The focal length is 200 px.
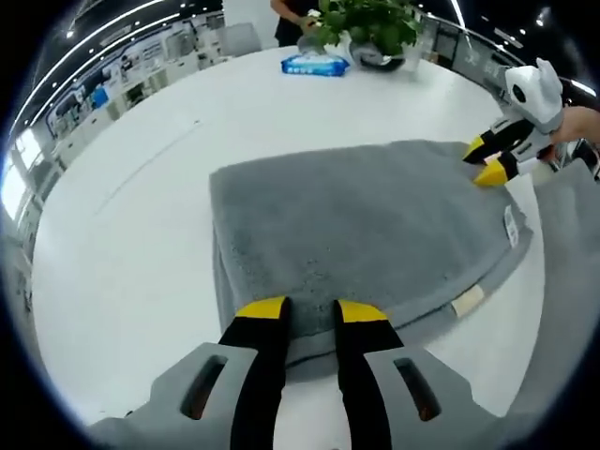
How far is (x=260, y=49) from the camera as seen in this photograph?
1614 millimetres

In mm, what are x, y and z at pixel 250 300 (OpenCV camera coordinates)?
(-35, 51, 111)

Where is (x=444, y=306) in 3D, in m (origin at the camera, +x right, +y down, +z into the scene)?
(0.103, 0.066, 0.111)

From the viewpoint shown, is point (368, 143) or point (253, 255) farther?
point (368, 143)

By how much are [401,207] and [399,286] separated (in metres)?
0.064

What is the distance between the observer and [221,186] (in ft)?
0.500

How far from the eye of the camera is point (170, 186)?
0.190m

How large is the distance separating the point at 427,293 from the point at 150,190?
0.299m

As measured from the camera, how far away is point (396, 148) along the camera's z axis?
0.198 meters

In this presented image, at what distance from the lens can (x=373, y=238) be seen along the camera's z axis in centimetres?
13.3

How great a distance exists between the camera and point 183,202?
176mm

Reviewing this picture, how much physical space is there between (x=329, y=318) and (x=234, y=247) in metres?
0.076

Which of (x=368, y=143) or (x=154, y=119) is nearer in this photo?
(x=368, y=143)

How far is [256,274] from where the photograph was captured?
12.0 cm

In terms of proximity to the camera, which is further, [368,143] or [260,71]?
[260,71]

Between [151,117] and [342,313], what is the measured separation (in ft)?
1.862

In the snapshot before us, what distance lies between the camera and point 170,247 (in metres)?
0.147

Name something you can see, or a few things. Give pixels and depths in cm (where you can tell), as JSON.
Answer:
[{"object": "grey towel", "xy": [366, 225], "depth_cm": 13.9}, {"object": "white label", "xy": [511, 226]}, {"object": "white table", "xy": [141, 234], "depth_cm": 15.3}]
